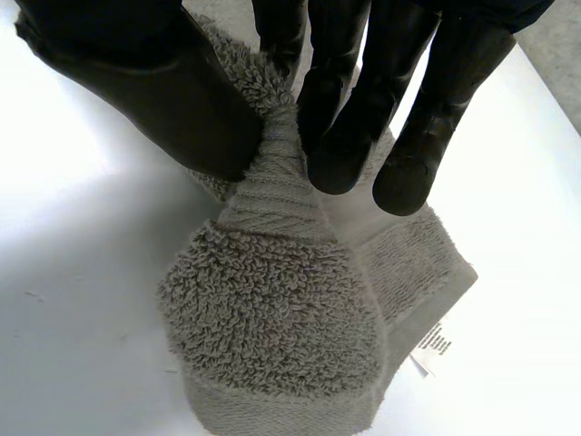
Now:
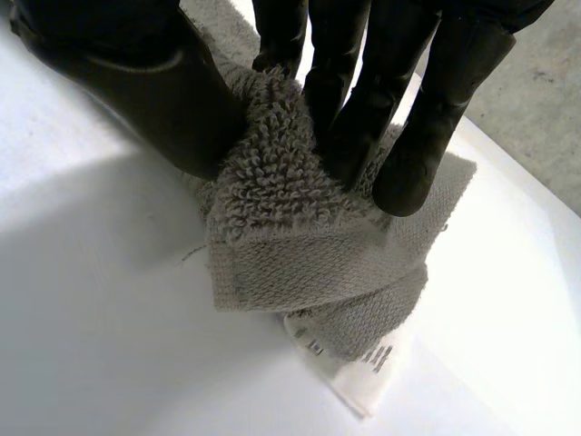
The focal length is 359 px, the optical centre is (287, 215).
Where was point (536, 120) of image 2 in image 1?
out of view
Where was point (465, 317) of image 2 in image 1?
[499, 353]
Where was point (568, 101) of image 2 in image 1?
out of view
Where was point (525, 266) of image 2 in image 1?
[577, 333]
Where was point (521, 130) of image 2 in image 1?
out of view
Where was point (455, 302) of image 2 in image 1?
[496, 341]
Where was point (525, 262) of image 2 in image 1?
[580, 330]
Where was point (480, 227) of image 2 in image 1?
[549, 290]
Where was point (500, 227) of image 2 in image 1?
[571, 294]
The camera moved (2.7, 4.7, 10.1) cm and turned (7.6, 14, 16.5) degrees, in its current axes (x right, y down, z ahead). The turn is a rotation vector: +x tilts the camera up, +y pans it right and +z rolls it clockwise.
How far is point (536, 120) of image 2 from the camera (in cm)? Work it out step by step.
Match in image 1: out of view, so can't triangulate
Depth by eye ~ 54.7 cm
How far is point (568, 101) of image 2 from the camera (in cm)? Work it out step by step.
Match in image 1: out of view, so can't triangulate
Depth by eye ~ 52.0 cm
